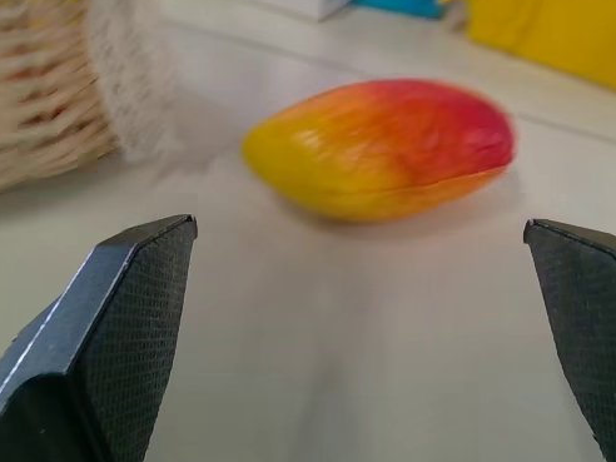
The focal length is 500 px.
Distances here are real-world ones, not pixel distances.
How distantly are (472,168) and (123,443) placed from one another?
153mm

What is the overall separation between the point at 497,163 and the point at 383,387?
9.7 cm

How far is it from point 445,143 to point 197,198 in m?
0.099

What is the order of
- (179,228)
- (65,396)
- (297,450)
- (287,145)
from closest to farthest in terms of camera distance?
(65,396)
(179,228)
(297,450)
(287,145)

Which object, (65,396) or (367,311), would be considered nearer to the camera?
(65,396)

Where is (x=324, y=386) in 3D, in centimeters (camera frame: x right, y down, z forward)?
(0.5, 4.5, 14.7)

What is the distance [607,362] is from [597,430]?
0.011m

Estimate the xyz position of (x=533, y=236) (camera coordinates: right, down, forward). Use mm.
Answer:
(46, 1, 100)

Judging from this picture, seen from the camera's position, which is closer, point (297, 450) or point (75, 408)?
point (75, 408)

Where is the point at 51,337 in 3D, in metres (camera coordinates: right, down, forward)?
(-0.031, 0.013, 0.061)

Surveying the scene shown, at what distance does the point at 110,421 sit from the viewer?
6.5 cm

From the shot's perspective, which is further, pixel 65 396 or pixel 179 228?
pixel 179 228

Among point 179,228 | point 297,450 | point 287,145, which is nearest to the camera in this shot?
point 179,228

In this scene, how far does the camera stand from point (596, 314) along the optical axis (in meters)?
0.077

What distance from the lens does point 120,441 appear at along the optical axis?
0.221 feet

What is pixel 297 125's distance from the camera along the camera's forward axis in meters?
0.183

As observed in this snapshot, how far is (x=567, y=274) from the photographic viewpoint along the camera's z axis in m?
0.087

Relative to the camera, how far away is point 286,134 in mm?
184

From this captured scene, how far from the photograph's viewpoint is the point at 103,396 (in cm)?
6.3

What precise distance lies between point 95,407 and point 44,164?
0.533 ft

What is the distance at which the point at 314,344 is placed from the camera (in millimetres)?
156

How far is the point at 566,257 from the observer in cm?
8.7

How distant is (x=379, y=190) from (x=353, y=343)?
0.175 ft
